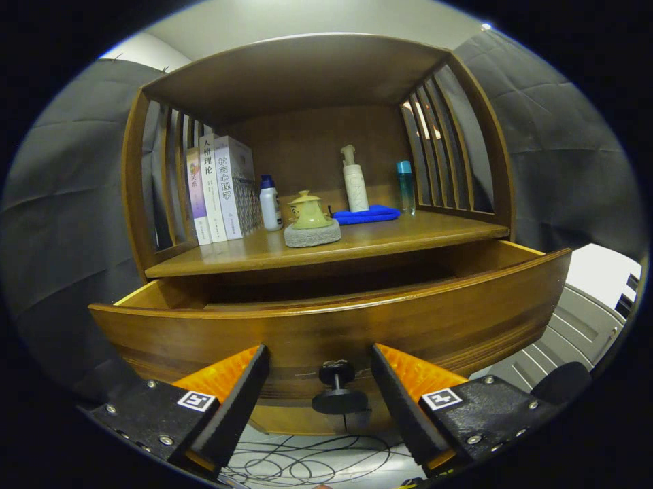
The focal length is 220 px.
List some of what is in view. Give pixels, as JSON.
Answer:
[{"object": "knob", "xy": [338, 387]}, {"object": "pale ceiling", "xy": [298, 23]}, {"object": "floor", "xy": [311, 465]}]

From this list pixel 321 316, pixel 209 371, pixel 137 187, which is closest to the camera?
pixel 209 371

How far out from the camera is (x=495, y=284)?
0.433 ft

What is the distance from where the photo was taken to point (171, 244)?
13.19 inches

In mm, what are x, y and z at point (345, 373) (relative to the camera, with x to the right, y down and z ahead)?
(14, 102, 129)

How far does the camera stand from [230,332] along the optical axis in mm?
131

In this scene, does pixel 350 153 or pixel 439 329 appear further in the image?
pixel 350 153

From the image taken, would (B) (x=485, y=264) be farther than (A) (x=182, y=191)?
No

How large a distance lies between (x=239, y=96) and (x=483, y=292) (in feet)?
1.864

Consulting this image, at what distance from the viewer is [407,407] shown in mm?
64

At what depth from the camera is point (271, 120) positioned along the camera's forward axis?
511mm

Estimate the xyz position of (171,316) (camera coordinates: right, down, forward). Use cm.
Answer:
(-11.7, 6.1, 13.0)

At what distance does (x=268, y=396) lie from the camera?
0.141 m

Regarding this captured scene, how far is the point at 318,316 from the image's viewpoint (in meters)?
0.131

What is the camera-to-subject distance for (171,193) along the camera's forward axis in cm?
32.6

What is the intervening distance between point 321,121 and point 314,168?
161 millimetres

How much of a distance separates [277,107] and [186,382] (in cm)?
63.3

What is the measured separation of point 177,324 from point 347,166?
474 millimetres
